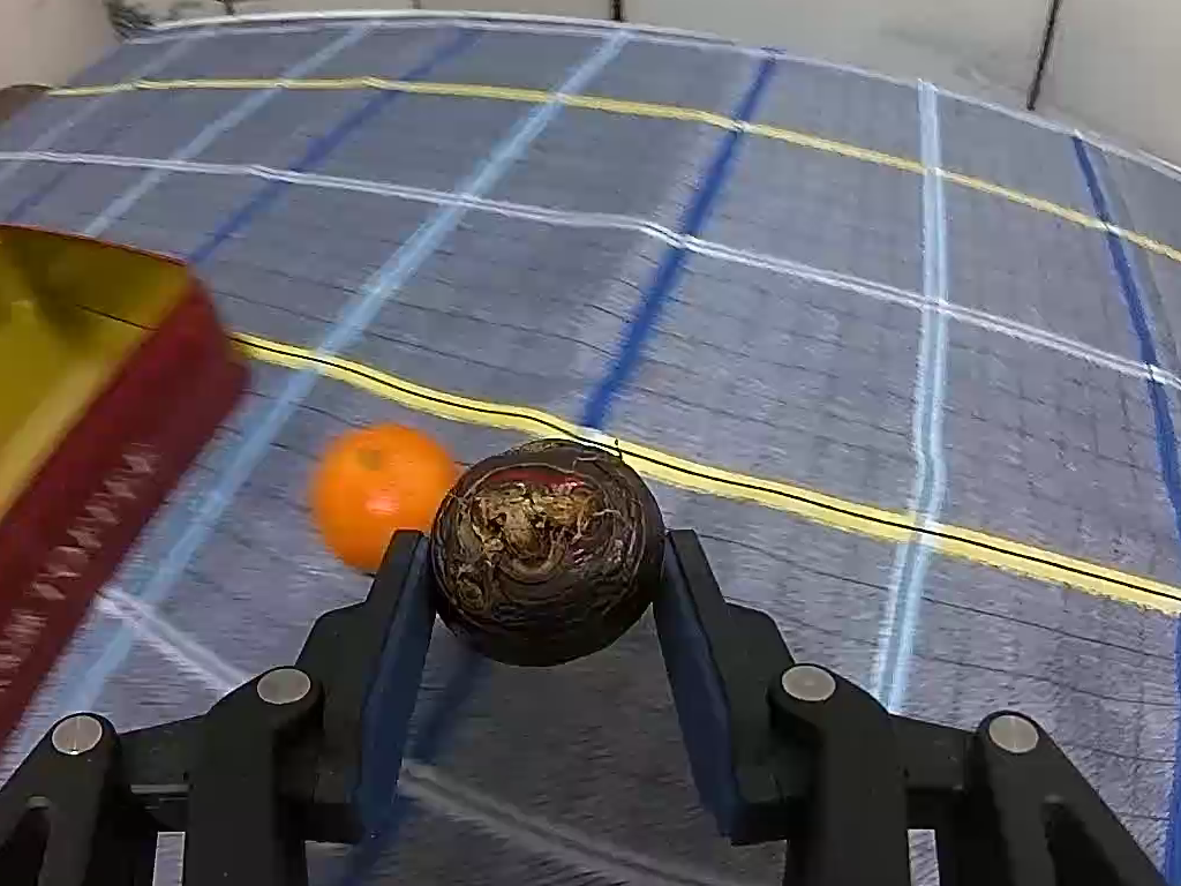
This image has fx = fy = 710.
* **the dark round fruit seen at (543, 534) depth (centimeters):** 10.4
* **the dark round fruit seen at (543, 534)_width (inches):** 1.4
